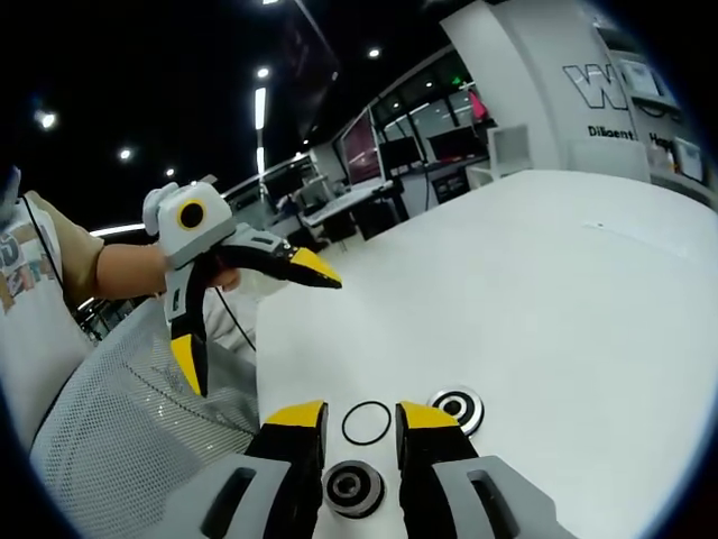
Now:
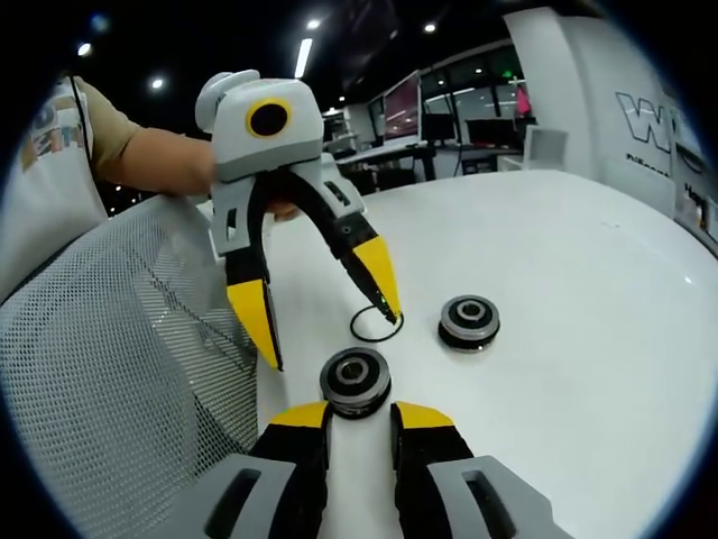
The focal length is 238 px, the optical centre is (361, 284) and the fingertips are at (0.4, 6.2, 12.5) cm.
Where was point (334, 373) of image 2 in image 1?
[332, 487]
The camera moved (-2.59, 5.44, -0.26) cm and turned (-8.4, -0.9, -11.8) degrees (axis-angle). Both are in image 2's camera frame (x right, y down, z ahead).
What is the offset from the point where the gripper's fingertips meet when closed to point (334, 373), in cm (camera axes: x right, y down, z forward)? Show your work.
Same point in image 1: (332, 487)
Lens distortion: too large to triangulate
Depth by eye ~ 13.1 cm
Right of the camera ~ -1.6 cm
Down from the camera ~ 5.1 cm
Offset = (right, down, depth) - fingertips = (-1.6, 5.1, 13.1) - (0.4, 6.2, 12.5) = (-2.0, -1.1, 0.6) cm
Is that point where the fingertips would close? maybe
